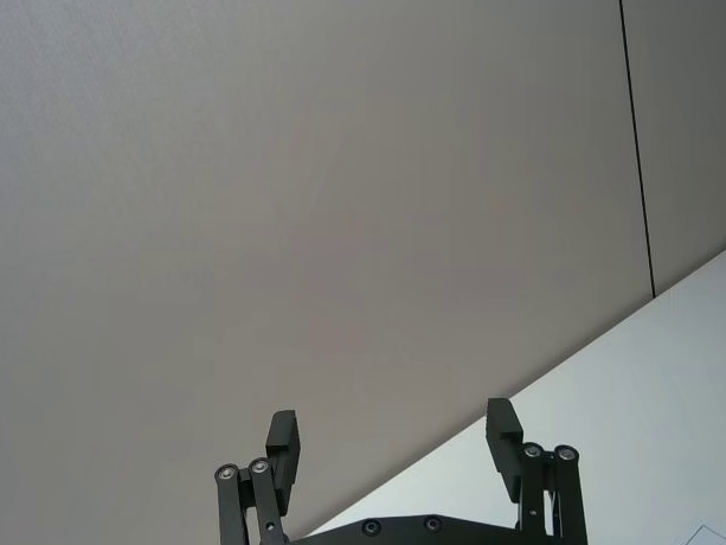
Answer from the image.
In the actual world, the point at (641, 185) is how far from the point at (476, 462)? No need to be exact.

It's about 37 centimeters.

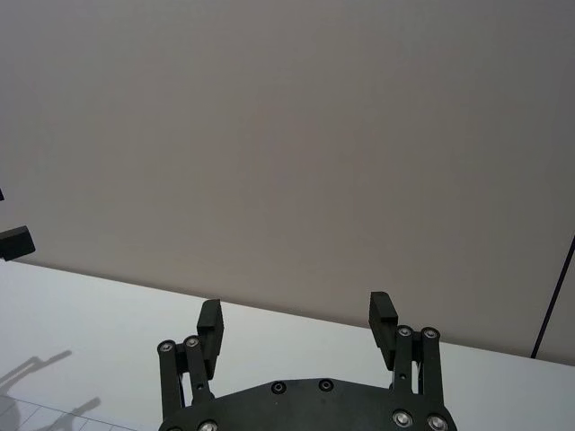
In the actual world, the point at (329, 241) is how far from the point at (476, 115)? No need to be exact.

It's about 20 centimeters.

